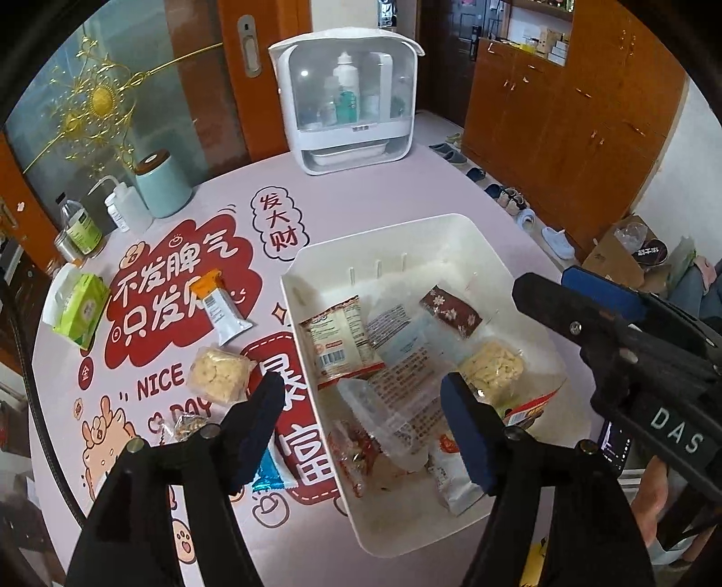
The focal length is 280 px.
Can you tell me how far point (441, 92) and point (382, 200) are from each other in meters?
2.91

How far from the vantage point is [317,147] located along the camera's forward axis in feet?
1.50

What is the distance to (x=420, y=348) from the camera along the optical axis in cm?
26.4

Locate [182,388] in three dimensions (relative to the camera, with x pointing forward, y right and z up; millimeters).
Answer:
(307, -238, -110)

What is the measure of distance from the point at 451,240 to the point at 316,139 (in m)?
0.31

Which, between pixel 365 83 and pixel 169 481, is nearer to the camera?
pixel 169 481

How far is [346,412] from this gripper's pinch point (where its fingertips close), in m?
0.13

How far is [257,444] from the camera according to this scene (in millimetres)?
84

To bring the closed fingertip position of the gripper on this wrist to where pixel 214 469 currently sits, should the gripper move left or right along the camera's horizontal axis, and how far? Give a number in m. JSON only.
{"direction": "left", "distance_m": 0.041}

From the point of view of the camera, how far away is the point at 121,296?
1.267ft

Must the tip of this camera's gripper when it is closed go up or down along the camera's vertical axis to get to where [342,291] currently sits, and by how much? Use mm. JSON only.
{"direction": "up", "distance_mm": 55}

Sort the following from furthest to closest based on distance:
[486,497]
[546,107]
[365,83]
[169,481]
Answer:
[546,107], [365,83], [486,497], [169,481]

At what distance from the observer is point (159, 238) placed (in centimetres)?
46.1

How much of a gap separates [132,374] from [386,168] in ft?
2.03

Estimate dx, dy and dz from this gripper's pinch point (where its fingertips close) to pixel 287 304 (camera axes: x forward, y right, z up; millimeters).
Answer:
(137, -70, 36)

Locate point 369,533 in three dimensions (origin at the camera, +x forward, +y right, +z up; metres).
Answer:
(0.191, 0.010, -0.207)

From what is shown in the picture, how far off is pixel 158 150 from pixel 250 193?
261mm

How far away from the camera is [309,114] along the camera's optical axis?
1.373 feet

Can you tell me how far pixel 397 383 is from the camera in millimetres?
235

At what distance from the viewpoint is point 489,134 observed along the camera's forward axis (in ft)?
5.28

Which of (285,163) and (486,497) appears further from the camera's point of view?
(285,163)

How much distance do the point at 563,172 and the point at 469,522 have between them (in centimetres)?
187.2

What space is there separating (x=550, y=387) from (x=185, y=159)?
85.7 centimetres

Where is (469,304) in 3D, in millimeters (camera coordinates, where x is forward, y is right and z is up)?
(365, 152, 2)

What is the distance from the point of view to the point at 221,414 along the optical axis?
0.959 feet

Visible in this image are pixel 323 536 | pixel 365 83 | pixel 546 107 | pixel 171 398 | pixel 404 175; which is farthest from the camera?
pixel 546 107
